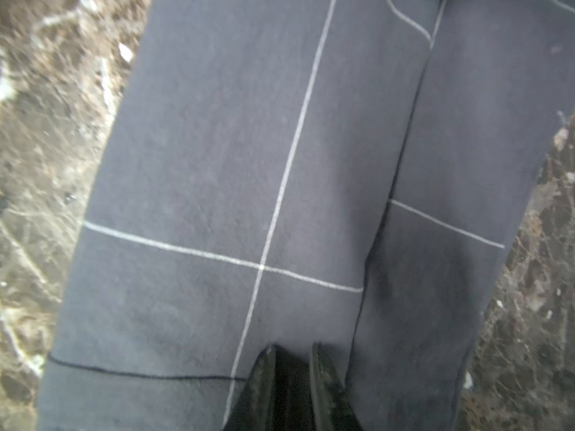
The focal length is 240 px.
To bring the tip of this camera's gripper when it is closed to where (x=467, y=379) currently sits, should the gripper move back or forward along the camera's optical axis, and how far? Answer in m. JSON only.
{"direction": "forward", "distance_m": 0.024}

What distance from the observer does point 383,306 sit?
0.104 metres

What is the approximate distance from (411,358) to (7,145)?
0.195m

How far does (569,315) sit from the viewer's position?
12.2 cm

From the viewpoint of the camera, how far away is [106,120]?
105 mm

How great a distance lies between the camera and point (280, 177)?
0.091 m

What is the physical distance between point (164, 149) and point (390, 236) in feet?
0.313

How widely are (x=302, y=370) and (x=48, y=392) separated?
0.090m

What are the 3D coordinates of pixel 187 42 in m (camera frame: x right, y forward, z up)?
(-0.035, 0.085, 0.056)

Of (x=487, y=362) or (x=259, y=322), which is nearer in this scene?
(x=259, y=322)

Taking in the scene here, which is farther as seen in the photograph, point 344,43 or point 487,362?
point 487,362

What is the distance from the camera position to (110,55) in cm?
10.5

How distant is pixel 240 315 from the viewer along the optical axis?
0.092 m

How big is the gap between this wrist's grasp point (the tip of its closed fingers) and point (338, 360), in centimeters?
2.0

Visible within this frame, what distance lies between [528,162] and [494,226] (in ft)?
0.111

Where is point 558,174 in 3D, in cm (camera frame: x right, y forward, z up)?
(13.8, 12.1, 2.0)

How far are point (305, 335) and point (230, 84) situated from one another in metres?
0.092

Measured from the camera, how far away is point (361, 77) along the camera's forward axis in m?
0.092

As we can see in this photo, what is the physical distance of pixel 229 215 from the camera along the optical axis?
9.0cm

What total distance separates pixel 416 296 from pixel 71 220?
154 mm

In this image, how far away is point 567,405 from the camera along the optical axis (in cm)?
12.3

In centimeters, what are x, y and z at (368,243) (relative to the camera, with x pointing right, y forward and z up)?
(3.3, 9.9, -1.1)

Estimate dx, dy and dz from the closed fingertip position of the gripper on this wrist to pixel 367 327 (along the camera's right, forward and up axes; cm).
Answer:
(3.3, 0.9, 0.7)

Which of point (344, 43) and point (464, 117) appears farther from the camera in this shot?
point (464, 117)

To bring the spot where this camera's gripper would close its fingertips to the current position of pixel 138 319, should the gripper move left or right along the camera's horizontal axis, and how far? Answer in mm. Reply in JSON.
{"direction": "left", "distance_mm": 55}
